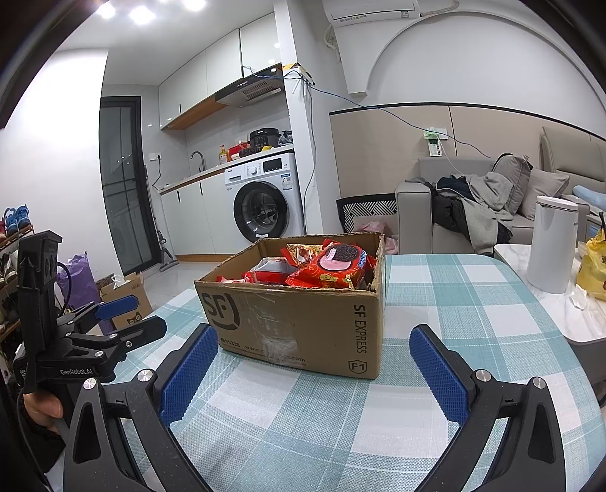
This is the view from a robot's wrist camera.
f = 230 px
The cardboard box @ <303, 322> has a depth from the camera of 0.7 feet.
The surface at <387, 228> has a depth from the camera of 6.6 feet.
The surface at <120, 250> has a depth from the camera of 6.6 feet.
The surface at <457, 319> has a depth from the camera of 0.9 feet.
